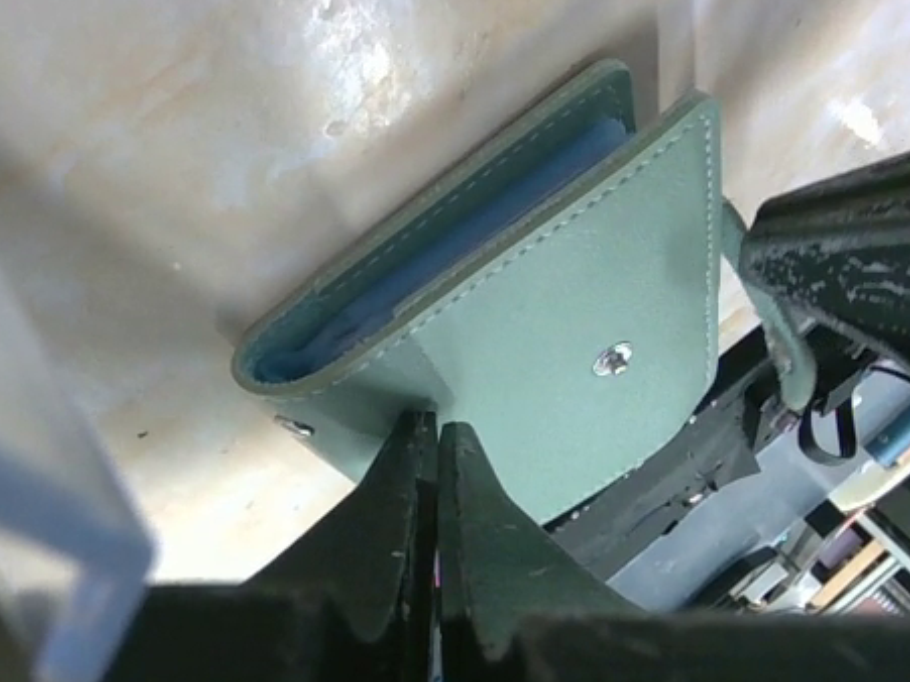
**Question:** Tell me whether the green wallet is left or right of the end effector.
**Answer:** Right.

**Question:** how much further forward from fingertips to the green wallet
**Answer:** Around 0.9 cm.

